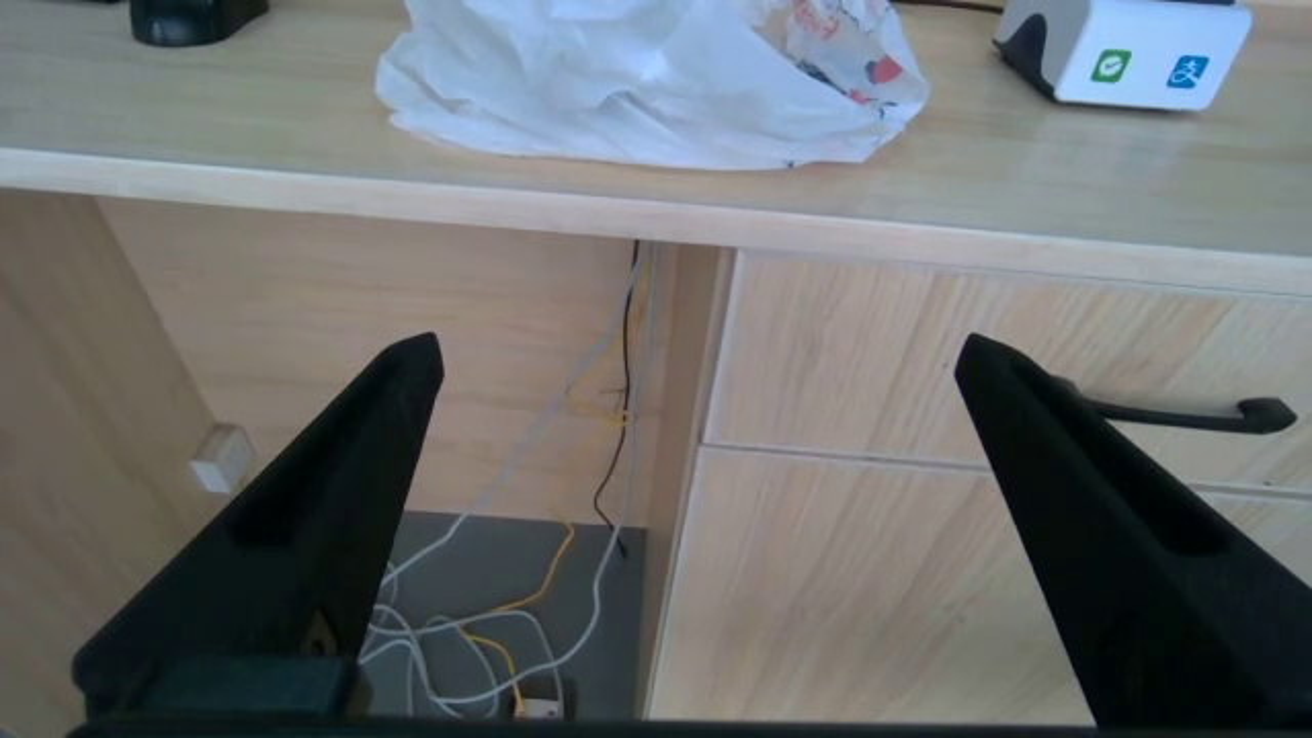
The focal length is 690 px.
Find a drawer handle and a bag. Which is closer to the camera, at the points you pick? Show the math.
Drawer handle: at (1263, 419), depth ≈ 35.1 cm
Bag: at (652, 83), depth ≈ 25.5 cm
Depths: 25.5 < 35.1
Answer: bag
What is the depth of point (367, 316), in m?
0.986
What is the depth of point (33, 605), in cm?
85.4
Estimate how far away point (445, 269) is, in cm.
92.6
